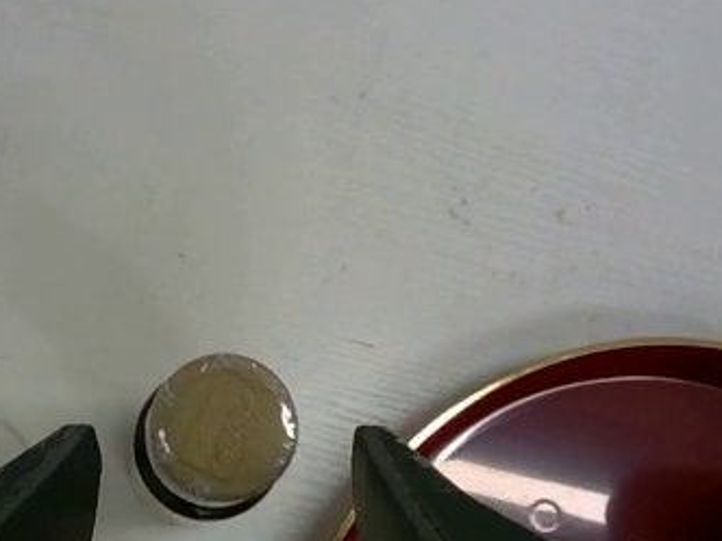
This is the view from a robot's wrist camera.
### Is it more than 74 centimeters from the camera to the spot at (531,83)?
No

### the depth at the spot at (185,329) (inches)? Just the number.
12.1

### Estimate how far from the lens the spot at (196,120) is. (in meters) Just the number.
0.330

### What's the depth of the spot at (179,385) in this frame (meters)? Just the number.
0.153

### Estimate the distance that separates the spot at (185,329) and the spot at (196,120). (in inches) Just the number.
3.3

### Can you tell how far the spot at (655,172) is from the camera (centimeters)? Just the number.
37.2

